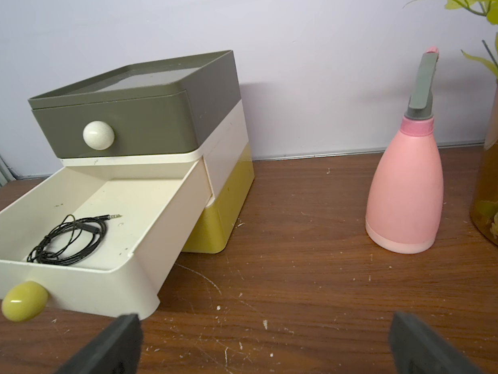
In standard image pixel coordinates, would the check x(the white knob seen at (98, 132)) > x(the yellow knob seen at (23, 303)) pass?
yes
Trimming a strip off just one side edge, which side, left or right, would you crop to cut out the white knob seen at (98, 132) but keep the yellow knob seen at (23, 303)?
right
